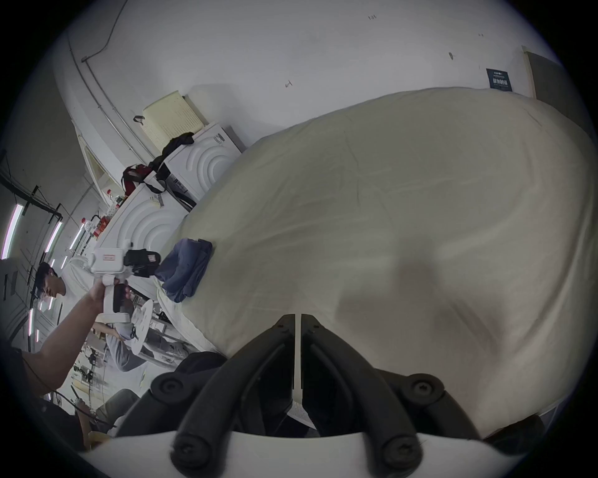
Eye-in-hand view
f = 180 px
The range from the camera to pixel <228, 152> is 1150 millimetres.
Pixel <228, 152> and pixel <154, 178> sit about 585 millimetres from each other.
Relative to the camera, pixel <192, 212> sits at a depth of 796 millimetres.
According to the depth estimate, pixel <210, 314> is 279 millimetres from the camera.
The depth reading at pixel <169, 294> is 339 millimetres.
